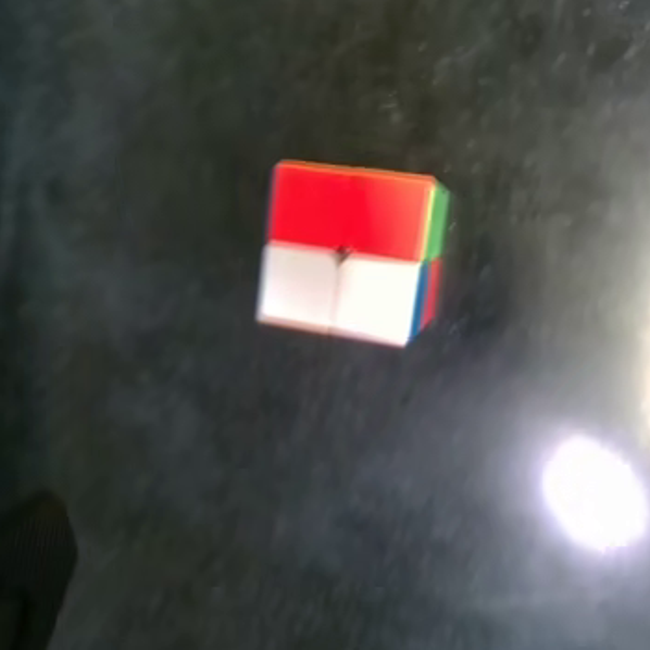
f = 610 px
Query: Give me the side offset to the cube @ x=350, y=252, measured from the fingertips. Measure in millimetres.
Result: left 6 mm
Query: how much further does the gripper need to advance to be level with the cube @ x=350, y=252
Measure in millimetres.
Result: 106 mm
